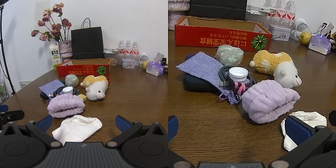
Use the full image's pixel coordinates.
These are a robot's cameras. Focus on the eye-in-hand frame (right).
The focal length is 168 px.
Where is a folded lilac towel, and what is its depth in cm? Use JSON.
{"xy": [268, 101], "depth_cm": 24.2}
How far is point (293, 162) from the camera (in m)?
0.061
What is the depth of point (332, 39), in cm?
92.3
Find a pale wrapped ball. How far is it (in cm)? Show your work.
Pixel: (229, 54)
Endpoints: (216, 52), (241, 60)
Span in the image = sqrt((241 - 216)^2 + (60 - 52)^2) = 26 px
True span: about 6.5 cm
Distance = focal length * true span / span in the image = 168 * 6.5 / 26 = 42.0 cm
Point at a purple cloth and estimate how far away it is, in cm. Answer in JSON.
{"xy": [202, 67], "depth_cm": 33.7}
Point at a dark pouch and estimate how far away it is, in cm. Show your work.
Pixel: (196, 83)
Endpoints: (182, 80), (214, 93)
Span in the image = sqrt((214 - 182)^2 + (93 - 80)^2) = 35 px
True span: about 6.6 cm
Distance = focal length * true span / span in the image = 168 * 6.6 / 35 = 31.7 cm
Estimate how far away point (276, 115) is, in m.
0.262
